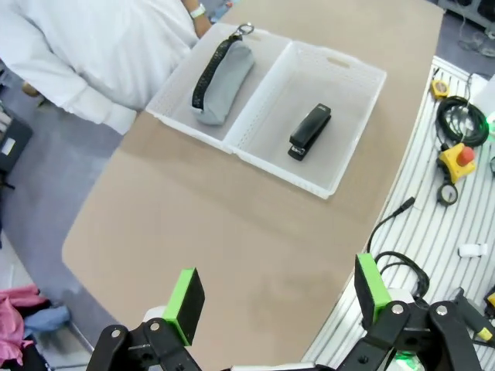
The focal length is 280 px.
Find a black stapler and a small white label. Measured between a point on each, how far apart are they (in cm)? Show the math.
Black stapler: at (305, 135), depth ≈ 49.8 cm
Small white label: at (8, 147), depth ≈ 196.8 cm
Difference in the image plane ≈ 245.5 cm
Depth difference = 196.8 - 49.8 = 147.0 cm
Total distance = √(difference in the image plane² + depth difference²) = √(245.5² + 147.0²) = 286.1 cm
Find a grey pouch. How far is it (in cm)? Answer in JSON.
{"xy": [219, 84], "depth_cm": 57.1}
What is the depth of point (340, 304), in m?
0.56
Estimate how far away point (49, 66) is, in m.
0.47
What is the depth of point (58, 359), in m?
1.42
